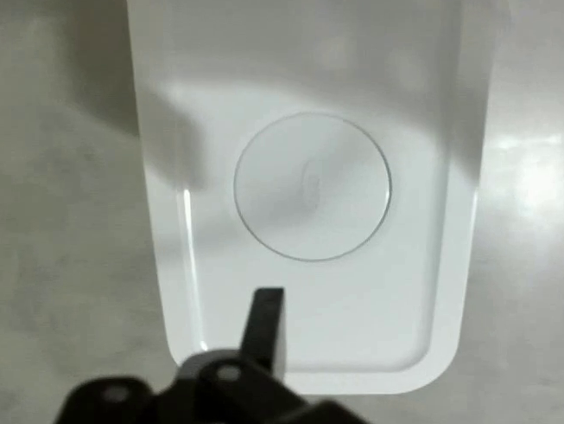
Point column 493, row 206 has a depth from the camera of thirty-seven centimetres.
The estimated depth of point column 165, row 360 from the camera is forty-three centimetres.
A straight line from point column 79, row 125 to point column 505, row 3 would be twenty-four centimetres long.
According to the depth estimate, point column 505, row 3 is thirty-three centimetres from the camera.
